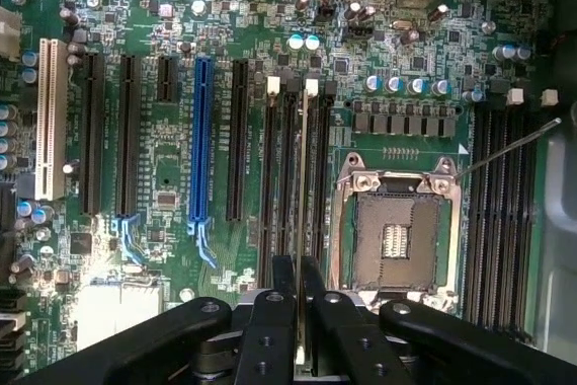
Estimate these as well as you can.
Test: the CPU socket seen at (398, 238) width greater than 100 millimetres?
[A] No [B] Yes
A
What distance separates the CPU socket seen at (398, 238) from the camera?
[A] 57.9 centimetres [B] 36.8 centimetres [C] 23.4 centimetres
C
